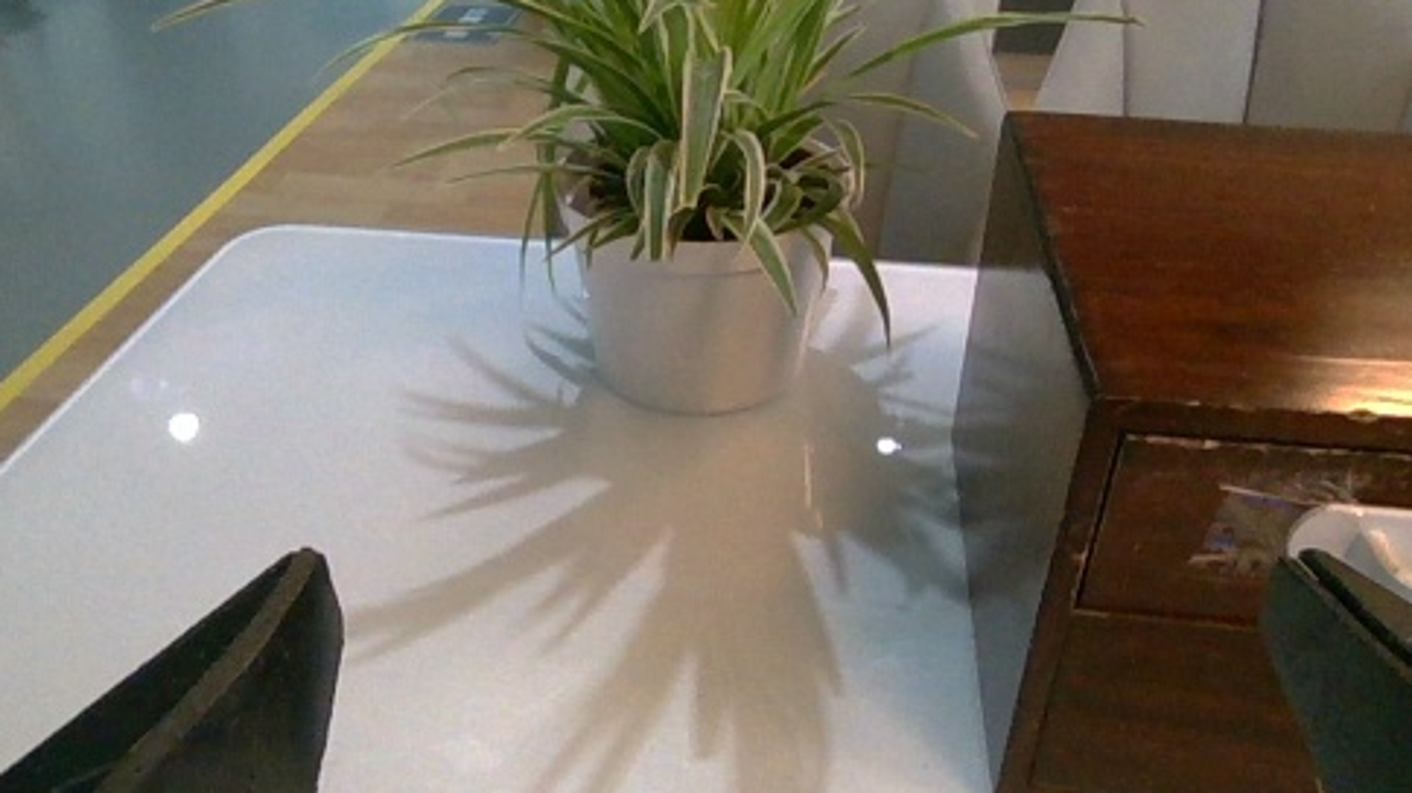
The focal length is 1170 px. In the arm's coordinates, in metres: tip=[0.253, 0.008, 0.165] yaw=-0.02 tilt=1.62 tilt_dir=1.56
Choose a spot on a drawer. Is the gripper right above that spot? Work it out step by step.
Drawer: pixel (1212, 523)
Spot straight below the gripper: below the picture
Error right in the picture ~ 0.171 m
Error up in the picture ~ 0.235 m
Picture right, in the arm's axes = (cos(yaw), sin(yaw)) = (cos(-0.02), sin(-0.02)) = (1.000, -0.020)
Picture up, in the arm's axes = (-sin(yaw), cos(yaw)) = (0.020, 1.000)
Move = error right * picture right + error up * picture up = 0.171 * (1.000, -0.020) + 0.235 * (0.020, 1.000) = (0.176, 0.232) m
Target = tip + move = (0.253, 0.008) + (0.176, 0.232) = (0.429, 0.240) m
Distance to move = sqrt(0.176**2 + 0.232**2) = 0.291 m
Lined up (within 0.02 m)? 0.291 >= 0.02, so no
